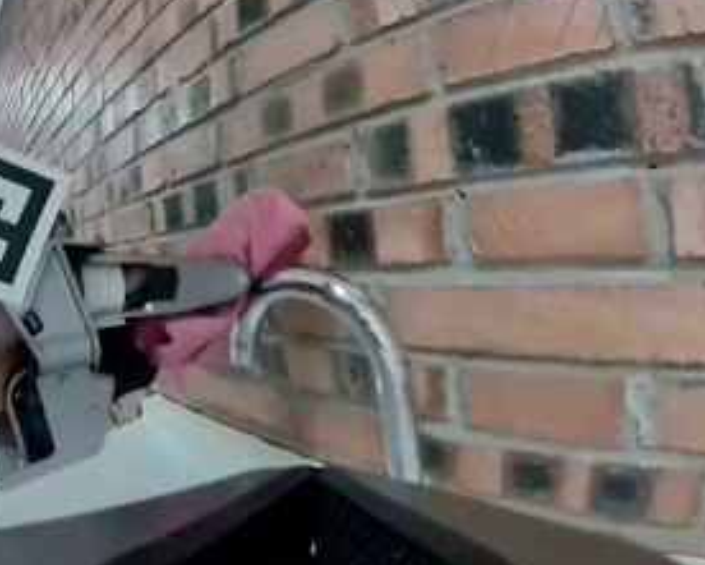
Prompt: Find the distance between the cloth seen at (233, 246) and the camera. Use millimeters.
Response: Roughly 243mm.

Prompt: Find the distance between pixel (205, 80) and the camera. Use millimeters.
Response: Roughly 386mm.

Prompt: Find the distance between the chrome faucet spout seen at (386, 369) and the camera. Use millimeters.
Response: Roughly 224mm.

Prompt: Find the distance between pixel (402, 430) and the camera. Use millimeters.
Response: Roughly 232mm.

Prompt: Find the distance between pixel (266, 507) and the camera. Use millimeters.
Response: Roughly 82mm.

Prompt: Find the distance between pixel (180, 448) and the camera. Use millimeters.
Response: Roughly 531mm.

